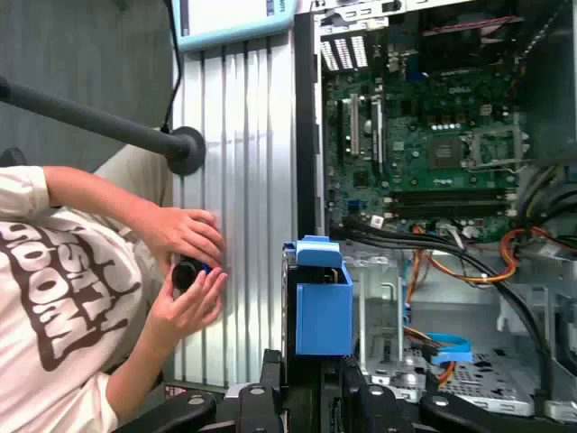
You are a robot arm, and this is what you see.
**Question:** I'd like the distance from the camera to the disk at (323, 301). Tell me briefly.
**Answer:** 0.123 metres or so.

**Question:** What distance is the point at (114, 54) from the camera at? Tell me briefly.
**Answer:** Around 1.511 metres.

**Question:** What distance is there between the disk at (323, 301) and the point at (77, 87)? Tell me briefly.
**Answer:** Estimated: 1.692 metres.

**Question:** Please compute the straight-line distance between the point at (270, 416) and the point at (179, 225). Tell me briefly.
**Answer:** Around 0.408 metres.

